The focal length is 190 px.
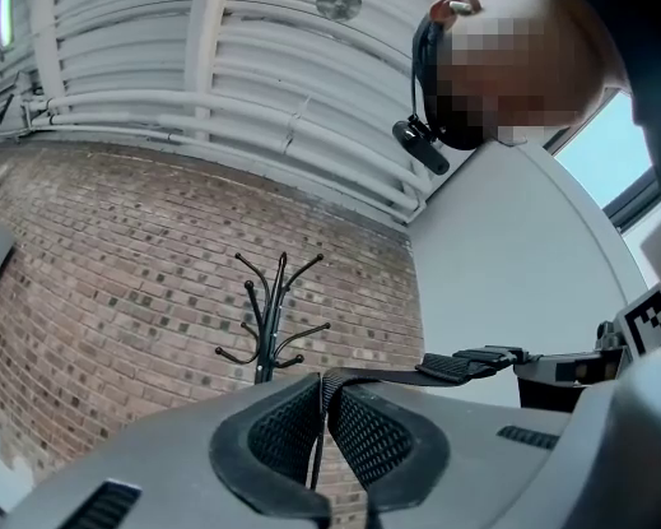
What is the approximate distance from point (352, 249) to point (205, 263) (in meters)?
0.85

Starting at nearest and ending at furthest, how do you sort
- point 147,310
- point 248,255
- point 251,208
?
point 147,310 → point 248,255 → point 251,208

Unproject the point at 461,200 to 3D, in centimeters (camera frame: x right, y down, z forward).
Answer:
(93.2, -46.5, 121.2)

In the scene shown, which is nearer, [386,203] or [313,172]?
[313,172]

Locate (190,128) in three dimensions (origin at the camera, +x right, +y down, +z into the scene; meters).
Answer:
(-0.863, -0.886, 0.913)

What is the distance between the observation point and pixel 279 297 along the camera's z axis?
1.913 ft

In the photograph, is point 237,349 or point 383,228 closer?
point 237,349

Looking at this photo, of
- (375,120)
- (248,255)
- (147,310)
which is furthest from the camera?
(375,120)

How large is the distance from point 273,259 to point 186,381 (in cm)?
68.1

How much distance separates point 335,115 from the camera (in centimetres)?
122.7

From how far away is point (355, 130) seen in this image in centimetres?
131.0

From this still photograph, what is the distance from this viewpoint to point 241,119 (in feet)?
3.72

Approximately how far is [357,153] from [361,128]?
0.44m

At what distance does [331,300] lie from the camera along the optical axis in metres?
0.99

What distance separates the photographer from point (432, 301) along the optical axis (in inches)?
47.09

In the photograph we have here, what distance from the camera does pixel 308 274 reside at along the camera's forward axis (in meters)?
1.01

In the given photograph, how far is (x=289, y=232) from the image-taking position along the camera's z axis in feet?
3.62

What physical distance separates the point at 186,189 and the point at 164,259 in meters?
0.50

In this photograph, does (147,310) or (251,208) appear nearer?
(147,310)

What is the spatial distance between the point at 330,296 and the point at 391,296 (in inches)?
17.00

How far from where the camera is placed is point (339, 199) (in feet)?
4.83

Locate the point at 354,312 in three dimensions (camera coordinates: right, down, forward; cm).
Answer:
(13.2, 26.0, 100.7)

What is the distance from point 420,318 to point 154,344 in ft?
4.79
